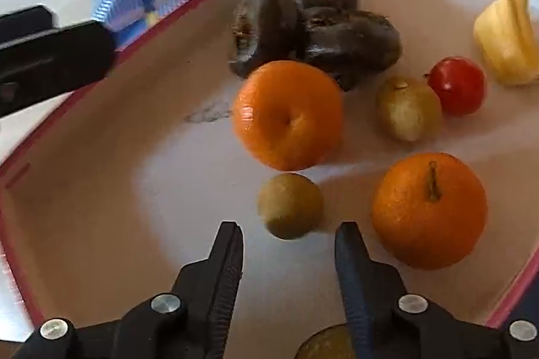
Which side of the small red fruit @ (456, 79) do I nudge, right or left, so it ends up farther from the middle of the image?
Left

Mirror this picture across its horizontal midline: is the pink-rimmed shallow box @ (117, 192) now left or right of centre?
Left

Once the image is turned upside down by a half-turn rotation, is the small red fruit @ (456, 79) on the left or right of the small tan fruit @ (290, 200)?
Left

